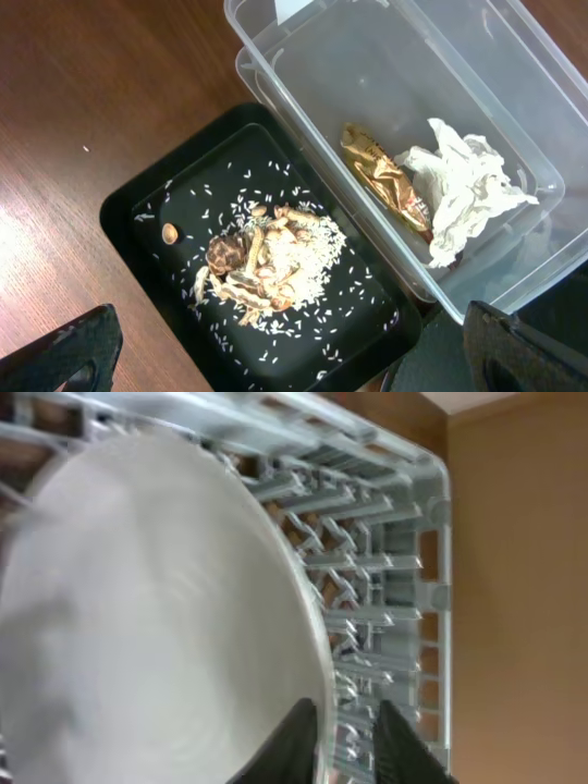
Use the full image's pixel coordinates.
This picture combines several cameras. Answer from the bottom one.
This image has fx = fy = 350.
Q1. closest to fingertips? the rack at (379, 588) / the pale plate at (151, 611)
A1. The pale plate.

